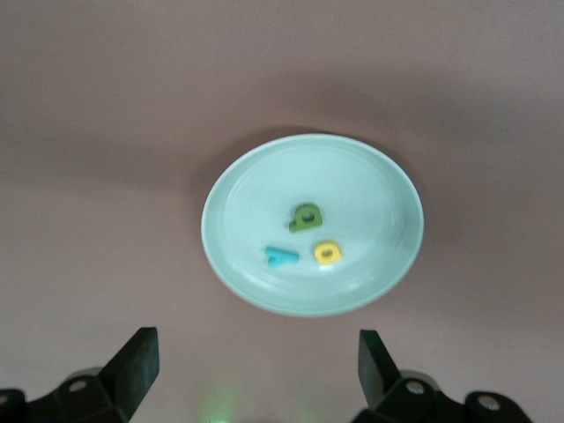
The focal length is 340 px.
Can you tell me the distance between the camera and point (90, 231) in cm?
34.3

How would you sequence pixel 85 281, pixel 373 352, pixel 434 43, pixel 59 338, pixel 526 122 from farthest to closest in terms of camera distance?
1. pixel 59 338
2. pixel 85 281
3. pixel 526 122
4. pixel 434 43
5. pixel 373 352

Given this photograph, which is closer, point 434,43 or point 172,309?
point 434,43

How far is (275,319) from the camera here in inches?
15.85

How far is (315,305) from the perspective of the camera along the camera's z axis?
36.4cm

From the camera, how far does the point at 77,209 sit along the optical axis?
329mm

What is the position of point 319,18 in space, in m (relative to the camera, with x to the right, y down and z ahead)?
(0.025, -0.137, 0.239)

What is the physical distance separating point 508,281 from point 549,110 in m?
0.183

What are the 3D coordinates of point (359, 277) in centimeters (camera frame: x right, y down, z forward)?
(7.8, 6.6, 35.0)

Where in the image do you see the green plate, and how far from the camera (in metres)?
(256, 185), 0.299 metres

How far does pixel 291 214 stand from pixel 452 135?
153mm

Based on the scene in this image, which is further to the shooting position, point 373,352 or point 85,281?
point 85,281

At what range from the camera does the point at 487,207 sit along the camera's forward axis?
1.032 feet

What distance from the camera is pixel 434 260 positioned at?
34.9cm

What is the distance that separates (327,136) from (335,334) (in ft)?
0.853

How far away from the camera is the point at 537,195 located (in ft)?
1.006

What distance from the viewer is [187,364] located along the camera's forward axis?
0.454m

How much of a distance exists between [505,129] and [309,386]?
0.395m
